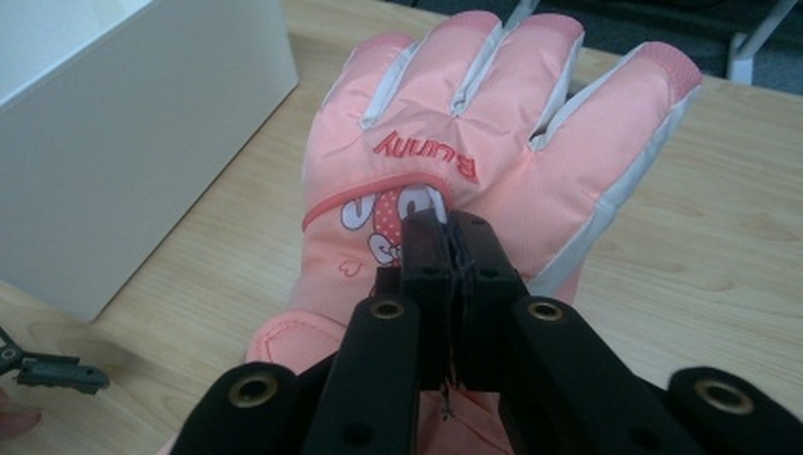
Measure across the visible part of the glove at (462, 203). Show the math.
True span ≈ 10.8 cm
Edges: (305, 159), (593, 240)
Span in pixels = √((593 − 305)² + (240 − 159)²) = 299 px
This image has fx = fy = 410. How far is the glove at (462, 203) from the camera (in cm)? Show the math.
Depth = focal length × true span ÷ span in pixels = 410 × 10.8 ÷ 299 = 14.8 cm
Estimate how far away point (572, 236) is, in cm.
12.5
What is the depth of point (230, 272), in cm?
30.4
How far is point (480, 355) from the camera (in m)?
0.080
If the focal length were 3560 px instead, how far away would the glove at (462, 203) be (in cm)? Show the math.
Depth = focal length × true span ÷ span in pixels = 3560 × 10.8 ÷ 299 = 128.6 cm
